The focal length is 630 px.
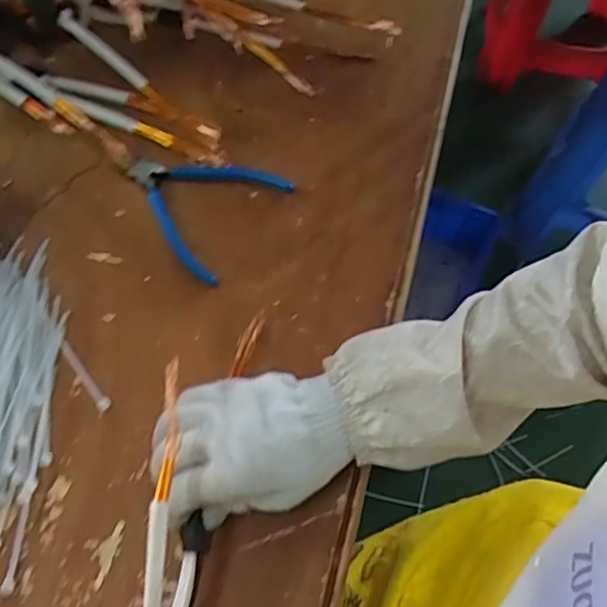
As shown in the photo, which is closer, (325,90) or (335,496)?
(335,496)

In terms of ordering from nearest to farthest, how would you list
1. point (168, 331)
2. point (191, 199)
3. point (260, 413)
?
1. point (260, 413)
2. point (168, 331)
3. point (191, 199)

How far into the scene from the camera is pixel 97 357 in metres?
0.463

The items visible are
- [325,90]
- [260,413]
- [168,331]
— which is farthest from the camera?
[325,90]

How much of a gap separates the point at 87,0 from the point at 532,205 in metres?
0.984

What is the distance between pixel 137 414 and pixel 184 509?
0.093 metres

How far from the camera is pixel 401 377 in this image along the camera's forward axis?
386 millimetres

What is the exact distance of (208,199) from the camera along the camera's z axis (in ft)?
1.752

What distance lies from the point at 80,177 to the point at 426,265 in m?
0.903

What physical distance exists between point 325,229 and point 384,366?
0.174 metres

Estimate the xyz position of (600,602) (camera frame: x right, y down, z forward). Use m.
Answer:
(0.118, 0.119, 0.253)

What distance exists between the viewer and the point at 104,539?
40.6 centimetres

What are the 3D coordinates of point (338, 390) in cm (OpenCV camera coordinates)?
(2.2, 5.5, 40.2)

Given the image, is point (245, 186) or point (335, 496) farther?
point (245, 186)

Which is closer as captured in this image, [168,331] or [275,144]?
[168,331]

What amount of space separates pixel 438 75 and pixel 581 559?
19.30 inches

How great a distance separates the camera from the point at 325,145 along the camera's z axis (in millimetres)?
571

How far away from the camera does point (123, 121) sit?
0.551 meters

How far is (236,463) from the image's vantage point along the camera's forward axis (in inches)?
14.66

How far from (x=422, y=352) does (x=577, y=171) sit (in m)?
1.007

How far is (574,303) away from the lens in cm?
39.7

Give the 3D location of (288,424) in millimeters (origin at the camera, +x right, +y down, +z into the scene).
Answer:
(-9, 74, 386)

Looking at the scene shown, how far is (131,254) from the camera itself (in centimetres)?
50.7
